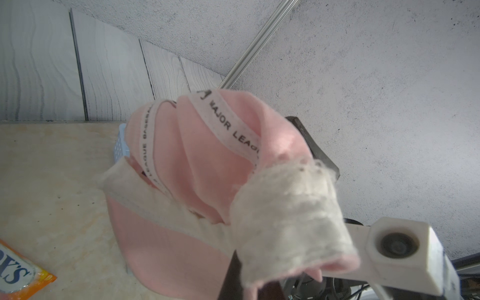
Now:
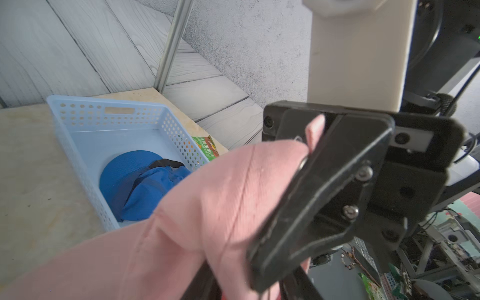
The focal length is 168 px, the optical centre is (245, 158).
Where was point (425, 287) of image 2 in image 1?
out of view
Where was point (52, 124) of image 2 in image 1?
[112, 142]
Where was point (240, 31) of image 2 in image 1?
[273, 97]
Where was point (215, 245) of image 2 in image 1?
moved
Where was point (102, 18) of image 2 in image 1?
[172, 74]
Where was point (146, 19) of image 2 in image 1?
[202, 76]
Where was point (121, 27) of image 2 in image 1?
[183, 80]
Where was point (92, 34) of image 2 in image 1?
[161, 84]
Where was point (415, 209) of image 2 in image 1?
moved
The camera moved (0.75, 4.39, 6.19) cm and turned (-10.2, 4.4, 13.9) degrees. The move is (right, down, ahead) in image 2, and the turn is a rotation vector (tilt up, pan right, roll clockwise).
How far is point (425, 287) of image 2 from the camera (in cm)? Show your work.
Match in image 1: out of view, so can't triangulate
Depth ~ 79.3 cm
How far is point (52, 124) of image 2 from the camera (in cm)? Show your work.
Match in image 1: (112, 142)
Lens distortion: small
Corrected for the turn = (112, 142) rotated by (10.2, -4.4, -13.9) degrees = (83, 147)
Disparity in x = 83 - 52 = 31 px
Pixels from centre = 83 - 245 = -162 px
Depth = (focal length * move right - pixels from centre * move ahead) / disparity = (168 * 0.75 - (-162) * 6.19) / 31 = (126 - (-1002.78)) / 31 = 1128.78 / 31 = 36.4 cm
